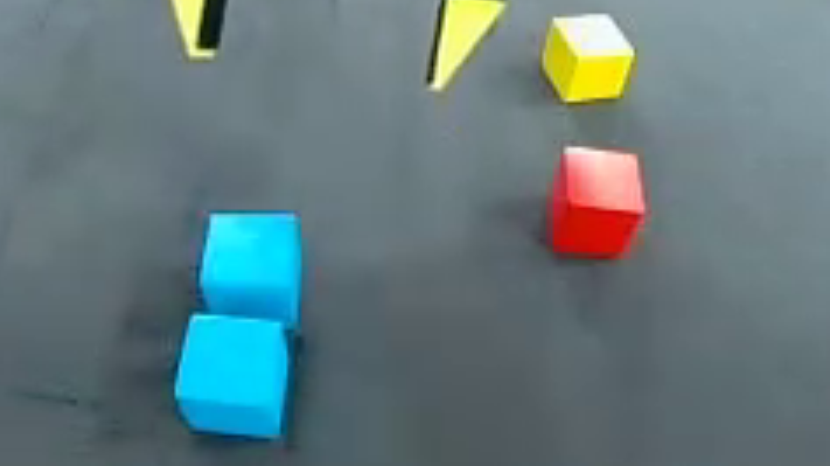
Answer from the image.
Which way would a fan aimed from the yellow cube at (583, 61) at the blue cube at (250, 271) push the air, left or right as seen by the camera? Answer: left
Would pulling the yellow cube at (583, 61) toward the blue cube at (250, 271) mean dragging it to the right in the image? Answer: no
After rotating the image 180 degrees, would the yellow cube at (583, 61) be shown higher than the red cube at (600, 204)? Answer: no
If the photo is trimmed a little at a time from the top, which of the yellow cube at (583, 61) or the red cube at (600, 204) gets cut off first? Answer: the yellow cube
